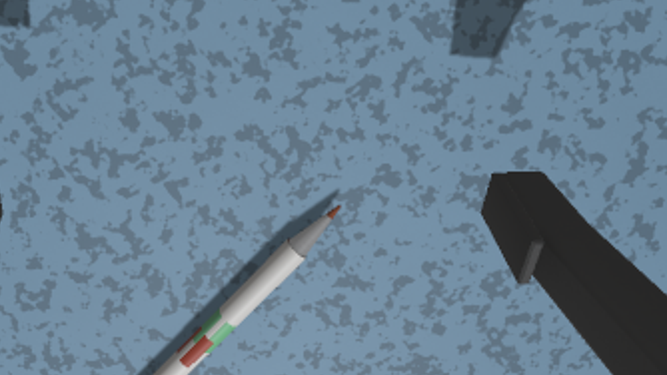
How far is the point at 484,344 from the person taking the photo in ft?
0.714

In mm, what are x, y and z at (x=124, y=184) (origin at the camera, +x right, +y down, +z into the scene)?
(-57, -1, 184)

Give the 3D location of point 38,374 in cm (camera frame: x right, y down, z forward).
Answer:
(-9.0, 5.7, 20.5)

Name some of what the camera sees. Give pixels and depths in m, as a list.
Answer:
- pen (190, 354): 0.200 m

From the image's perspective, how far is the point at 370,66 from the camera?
0.180 m

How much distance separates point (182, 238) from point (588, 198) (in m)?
0.111

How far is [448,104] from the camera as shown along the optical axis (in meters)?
0.187

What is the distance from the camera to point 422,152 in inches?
7.53

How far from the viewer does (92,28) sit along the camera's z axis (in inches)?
6.56

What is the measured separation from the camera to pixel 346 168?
190 mm

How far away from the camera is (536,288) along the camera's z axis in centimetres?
21.2

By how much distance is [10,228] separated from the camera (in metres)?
0.185
